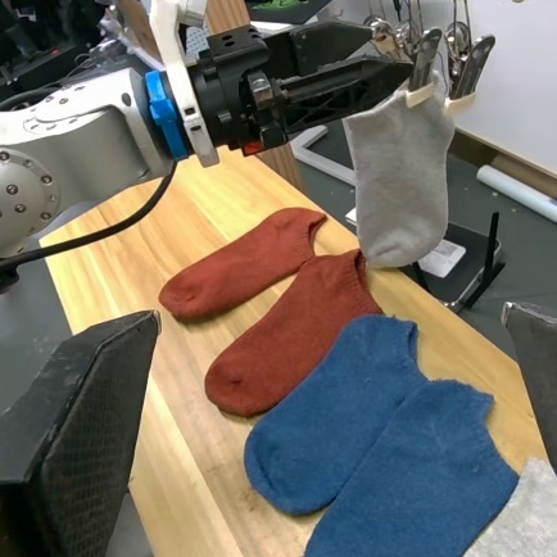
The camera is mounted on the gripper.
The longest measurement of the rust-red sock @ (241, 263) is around 0.19 metres.
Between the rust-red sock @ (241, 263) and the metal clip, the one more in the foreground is the metal clip.
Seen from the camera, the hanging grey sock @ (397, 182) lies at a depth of 0.40 metres.
